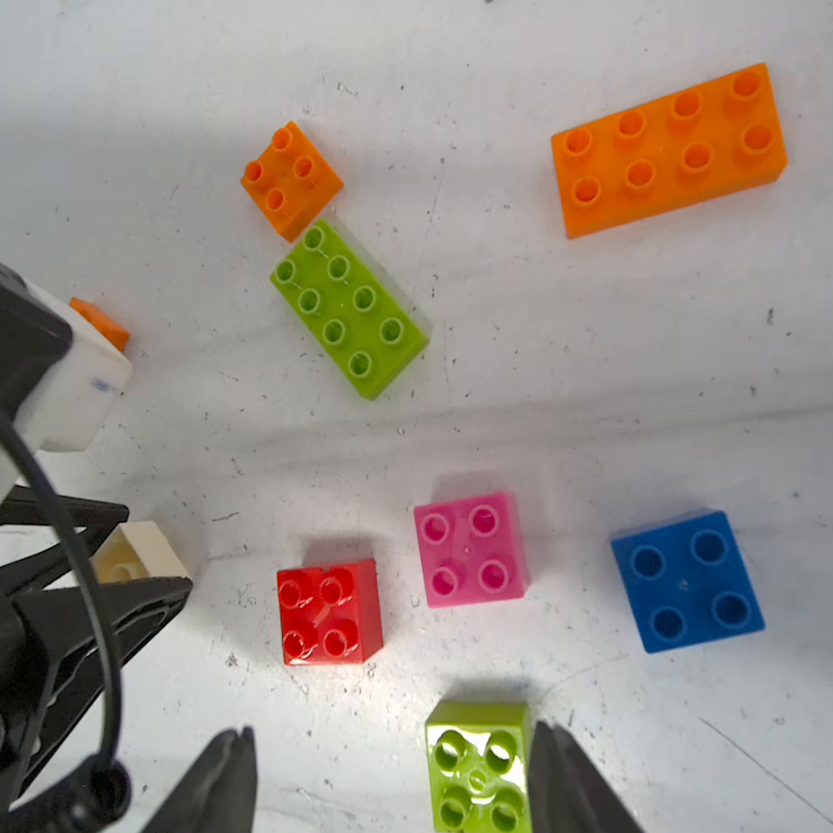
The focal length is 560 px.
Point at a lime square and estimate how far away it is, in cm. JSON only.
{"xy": [478, 768], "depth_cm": 17.2}
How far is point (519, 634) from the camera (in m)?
0.189
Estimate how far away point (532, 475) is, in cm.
19.2
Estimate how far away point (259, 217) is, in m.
0.239
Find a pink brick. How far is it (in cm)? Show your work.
Pixel: (471, 546)
Edges: (421, 559), (522, 543)
Size in the image = sqrt((522 - 421)^2 + (559 - 543)^2) = 102 px
True size: about 3.3 cm
Distance from the camera = focal length * true size / size in the image = 560 * 3.3 / 102 = 18.1 cm
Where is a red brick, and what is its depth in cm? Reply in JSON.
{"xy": [328, 609], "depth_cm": 19.5}
